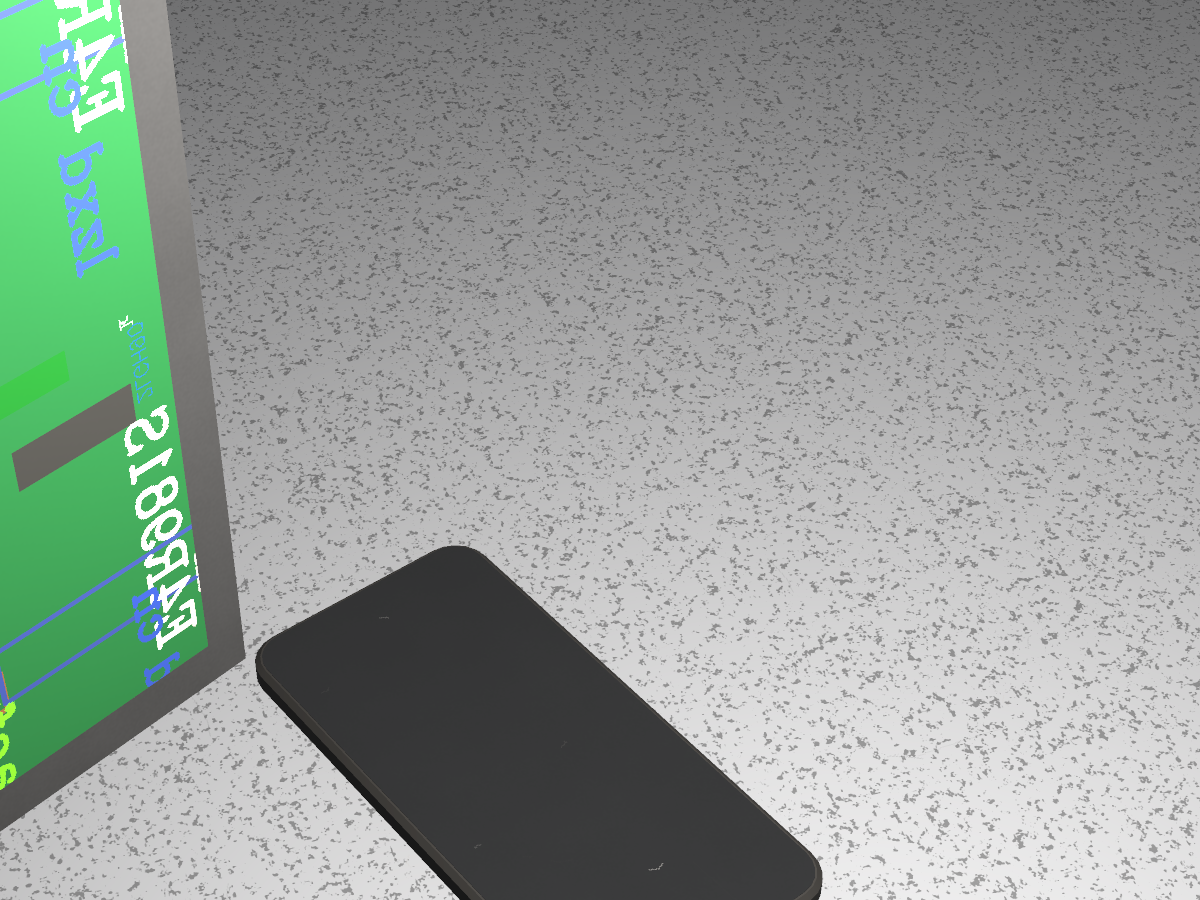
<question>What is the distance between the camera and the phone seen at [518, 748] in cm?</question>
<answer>Roughly 57.4 centimetres.</answer>
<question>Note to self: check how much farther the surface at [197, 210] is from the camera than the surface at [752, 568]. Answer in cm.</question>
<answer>It's 12.3 centimetres farther away.</answer>
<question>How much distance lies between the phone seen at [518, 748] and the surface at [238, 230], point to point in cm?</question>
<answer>They're about 25.5 centimetres apart.</answer>
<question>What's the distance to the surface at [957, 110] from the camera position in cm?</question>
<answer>It's 81.8 centimetres away.</answer>
